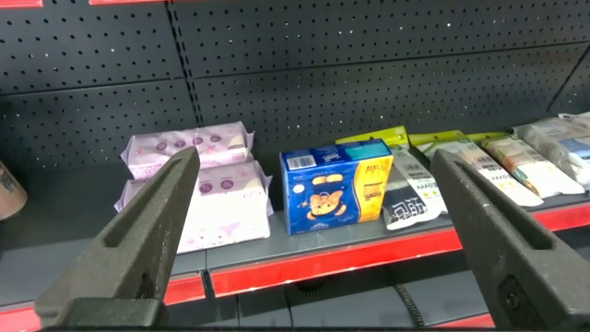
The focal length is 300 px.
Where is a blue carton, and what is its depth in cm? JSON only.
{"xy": [334, 187], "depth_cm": 45.0}
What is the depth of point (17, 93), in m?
0.52
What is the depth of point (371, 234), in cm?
50.3
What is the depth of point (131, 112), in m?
0.57
